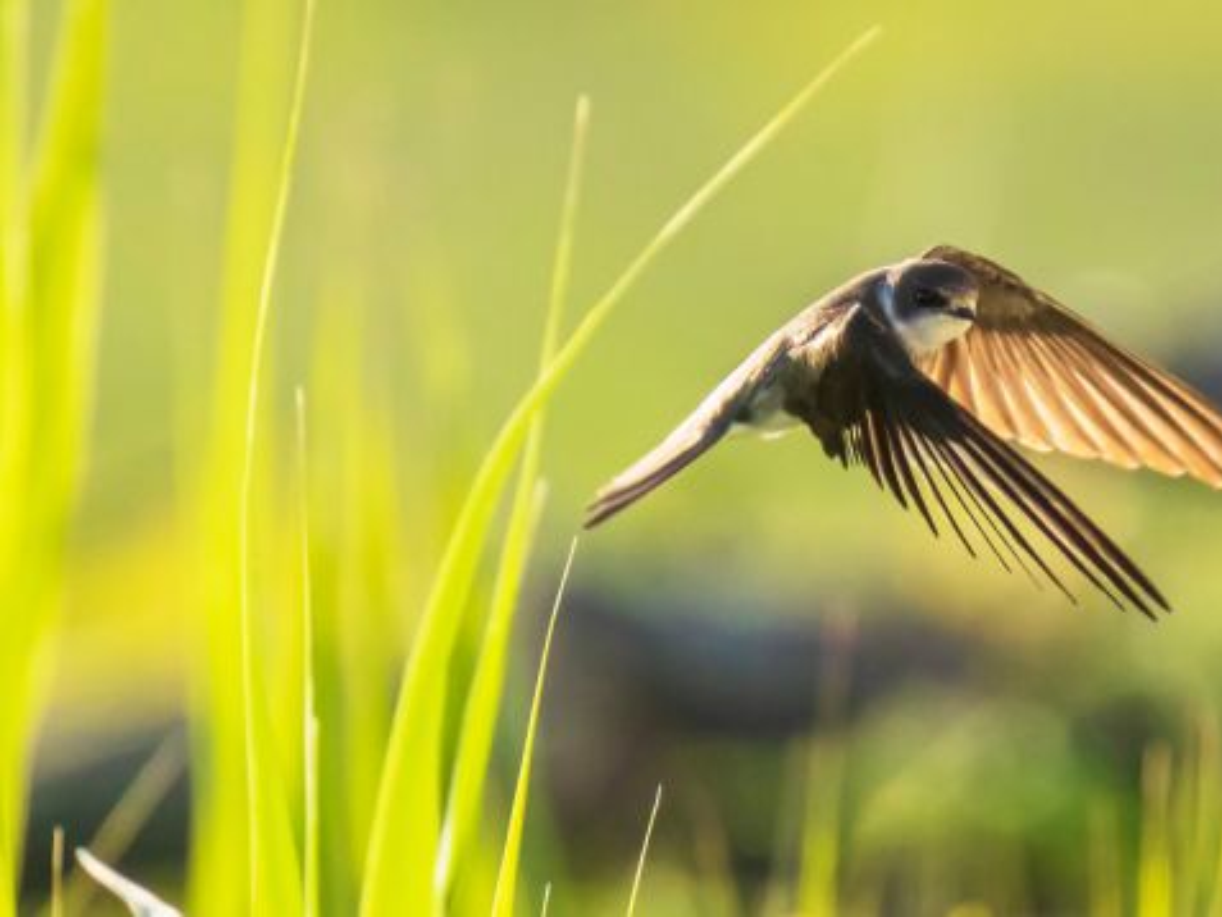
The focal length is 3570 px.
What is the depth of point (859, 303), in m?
1.00
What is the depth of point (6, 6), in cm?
113.8
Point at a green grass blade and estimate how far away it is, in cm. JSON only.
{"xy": [505, 567], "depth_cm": 91.5}
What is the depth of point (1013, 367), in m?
1.16
